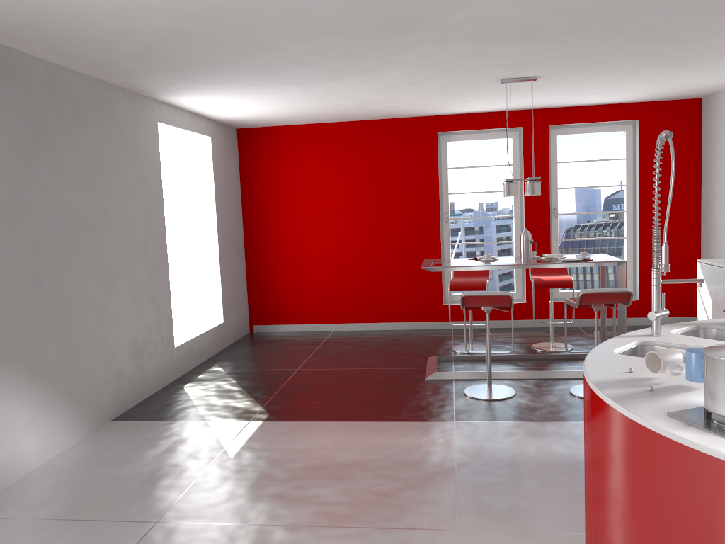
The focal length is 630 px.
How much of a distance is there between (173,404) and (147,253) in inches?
52.5

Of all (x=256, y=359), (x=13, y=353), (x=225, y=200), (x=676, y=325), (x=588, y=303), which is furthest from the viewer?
(x=225, y=200)

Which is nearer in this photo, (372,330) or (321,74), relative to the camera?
(321,74)

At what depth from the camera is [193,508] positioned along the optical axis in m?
3.29

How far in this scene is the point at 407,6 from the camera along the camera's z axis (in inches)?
134

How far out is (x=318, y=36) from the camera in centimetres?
390

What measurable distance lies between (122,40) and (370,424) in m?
2.98

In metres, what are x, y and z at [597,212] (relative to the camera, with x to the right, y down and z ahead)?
(2.82, -0.72, 7.51)

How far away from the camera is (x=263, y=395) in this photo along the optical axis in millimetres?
5288

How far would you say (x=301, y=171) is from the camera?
25.7ft

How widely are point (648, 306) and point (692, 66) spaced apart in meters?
3.05

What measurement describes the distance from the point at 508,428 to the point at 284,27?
116 inches

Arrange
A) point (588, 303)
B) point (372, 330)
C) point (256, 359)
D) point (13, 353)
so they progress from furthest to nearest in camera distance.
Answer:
1. point (372, 330)
2. point (256, 359)
3. point (588, 303)
4. point (13, 353)

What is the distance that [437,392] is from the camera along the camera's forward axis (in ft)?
16.9

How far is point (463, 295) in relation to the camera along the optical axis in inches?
189

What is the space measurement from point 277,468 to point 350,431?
724 mm

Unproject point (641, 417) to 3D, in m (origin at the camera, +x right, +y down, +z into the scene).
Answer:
(0.82, 0.43, 1.84)

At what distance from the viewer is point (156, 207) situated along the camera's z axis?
565 centimetres

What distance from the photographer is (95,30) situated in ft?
11.7

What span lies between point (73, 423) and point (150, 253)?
1.70 metres

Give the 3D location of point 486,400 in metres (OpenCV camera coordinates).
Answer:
(0.96, 1.00, 4.88)

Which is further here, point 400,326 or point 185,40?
point 400,326

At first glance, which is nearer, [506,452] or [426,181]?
[506,452]
